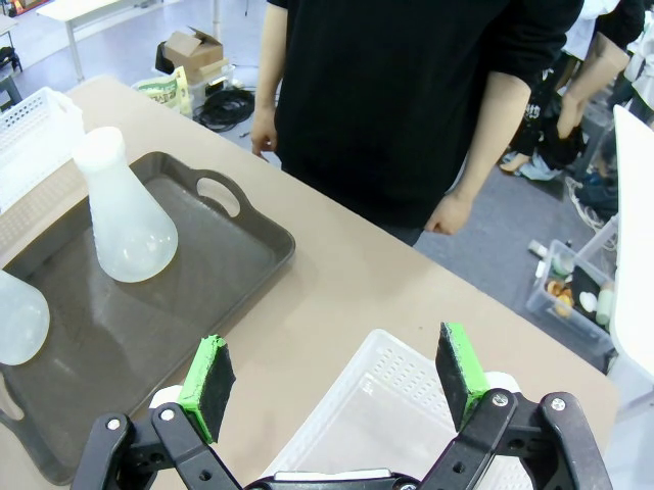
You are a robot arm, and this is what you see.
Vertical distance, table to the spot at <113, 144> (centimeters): 17.6
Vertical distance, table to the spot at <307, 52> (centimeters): 15.4
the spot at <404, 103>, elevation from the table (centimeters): 13.2
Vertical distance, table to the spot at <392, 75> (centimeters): 16.6
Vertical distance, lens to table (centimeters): 36.7
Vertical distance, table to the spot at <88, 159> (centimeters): 17.5
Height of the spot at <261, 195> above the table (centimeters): 0.0
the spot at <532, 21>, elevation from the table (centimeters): 28.8
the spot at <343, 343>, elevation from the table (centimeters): 0.0
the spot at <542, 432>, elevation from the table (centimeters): 27.1
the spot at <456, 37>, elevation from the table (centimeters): 23.8
